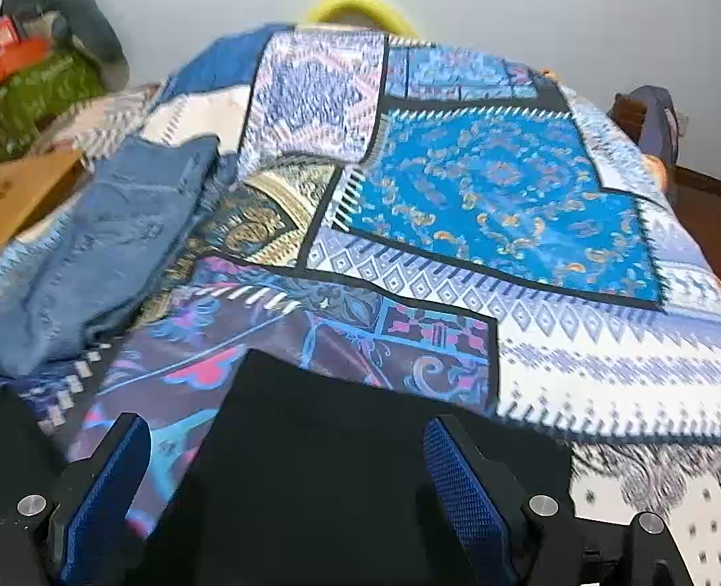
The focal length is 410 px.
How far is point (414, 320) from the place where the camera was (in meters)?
0.242

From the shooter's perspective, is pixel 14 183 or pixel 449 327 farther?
pixel 14 183

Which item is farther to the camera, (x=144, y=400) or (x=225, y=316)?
(x=225, y=316)

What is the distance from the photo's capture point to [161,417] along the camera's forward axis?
0.567 ft

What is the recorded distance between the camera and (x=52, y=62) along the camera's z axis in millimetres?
997

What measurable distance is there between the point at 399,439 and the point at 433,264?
142 mm

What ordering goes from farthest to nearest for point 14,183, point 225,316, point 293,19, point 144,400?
point 293,19
point 14,183
point 225,316
point 144,400

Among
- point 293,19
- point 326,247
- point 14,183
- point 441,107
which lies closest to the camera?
point 326,247

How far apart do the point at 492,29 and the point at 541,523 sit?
4.679ft

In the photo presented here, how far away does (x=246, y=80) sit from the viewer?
494mm

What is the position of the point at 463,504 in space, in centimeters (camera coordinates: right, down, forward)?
(2.6, 4.8, 8.6)

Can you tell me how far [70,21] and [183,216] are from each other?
1.387m

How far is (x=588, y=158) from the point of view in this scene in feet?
1.170

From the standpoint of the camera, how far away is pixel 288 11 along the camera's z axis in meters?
1.127

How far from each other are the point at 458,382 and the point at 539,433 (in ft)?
0.181

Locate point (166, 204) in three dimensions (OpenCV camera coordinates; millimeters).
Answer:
(-189, -91, 374)

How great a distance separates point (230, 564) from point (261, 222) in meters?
0.218

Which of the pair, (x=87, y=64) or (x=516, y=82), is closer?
(x=516, y=82)

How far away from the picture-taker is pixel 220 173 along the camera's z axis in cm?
40.6

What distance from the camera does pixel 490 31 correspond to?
1107mm

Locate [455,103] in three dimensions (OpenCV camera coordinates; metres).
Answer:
(0.120, -0.224, 0.453)

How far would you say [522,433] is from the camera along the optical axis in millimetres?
189

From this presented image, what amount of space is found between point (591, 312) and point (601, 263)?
5.1 centimetres
